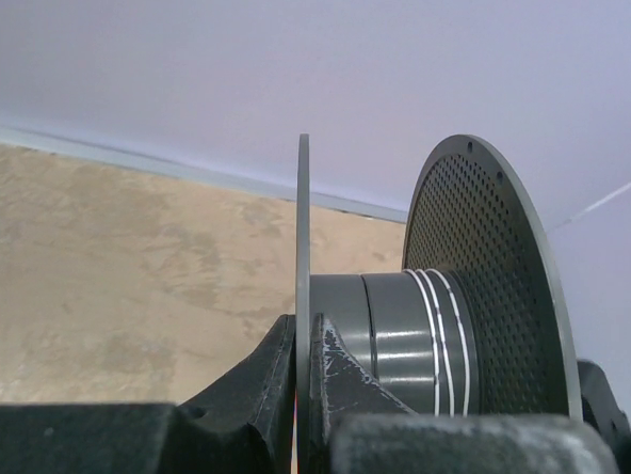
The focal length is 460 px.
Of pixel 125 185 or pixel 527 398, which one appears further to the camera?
pixel 125 185

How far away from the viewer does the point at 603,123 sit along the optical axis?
26.09 inches

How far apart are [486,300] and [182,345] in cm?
42.4

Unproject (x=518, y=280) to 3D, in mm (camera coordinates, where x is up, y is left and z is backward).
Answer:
(-14, -64, -141)

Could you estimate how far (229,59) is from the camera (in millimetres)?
512

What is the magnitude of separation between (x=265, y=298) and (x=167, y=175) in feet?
0.682

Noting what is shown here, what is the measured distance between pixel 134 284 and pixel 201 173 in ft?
0.626

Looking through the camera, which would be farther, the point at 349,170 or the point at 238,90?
the point at 349,170

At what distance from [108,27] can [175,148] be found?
18.6 centimetres

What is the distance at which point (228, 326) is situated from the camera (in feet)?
1.810

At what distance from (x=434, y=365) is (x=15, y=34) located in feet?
1.697

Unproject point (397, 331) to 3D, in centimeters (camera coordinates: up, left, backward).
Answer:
(-3.4, -3.0, -16.6)

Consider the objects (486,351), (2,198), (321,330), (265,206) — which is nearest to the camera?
(321,330)

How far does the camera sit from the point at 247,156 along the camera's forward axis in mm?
657

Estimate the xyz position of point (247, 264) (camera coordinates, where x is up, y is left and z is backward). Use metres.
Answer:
(-0.036, 0.088, -0.604)

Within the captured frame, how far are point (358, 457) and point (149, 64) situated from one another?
55.2 cm

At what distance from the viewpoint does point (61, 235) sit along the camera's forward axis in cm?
51.1

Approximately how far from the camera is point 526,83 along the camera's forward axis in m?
0.581

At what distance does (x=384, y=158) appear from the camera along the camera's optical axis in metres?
0.689

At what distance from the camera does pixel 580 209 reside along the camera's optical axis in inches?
34.85

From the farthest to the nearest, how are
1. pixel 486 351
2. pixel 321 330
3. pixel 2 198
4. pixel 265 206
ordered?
pixel 265 206, pixel 2 198, pixel 486 351, pixel 321 330

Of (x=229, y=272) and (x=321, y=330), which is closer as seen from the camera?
(x=321, y=330)

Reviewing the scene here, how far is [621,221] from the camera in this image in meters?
0.814
